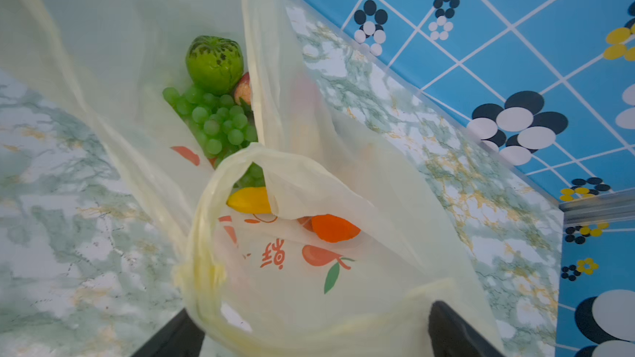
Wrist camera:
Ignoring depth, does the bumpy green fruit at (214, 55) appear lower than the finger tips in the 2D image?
No.
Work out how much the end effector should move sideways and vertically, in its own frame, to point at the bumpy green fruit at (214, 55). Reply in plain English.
To line the gripper up with the bumpy green fruit at (214, 55) in its own frame, it should move 121 millimeters left and 78 millimeters up.
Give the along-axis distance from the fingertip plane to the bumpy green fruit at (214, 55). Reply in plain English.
The fingertips would come level with the bumpy green fruit at (214, 55) after a forward move of 270 millimeters.
